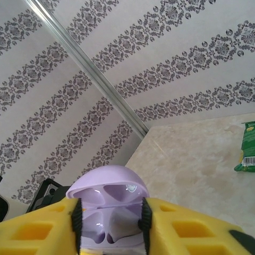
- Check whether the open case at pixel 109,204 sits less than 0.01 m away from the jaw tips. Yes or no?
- No.
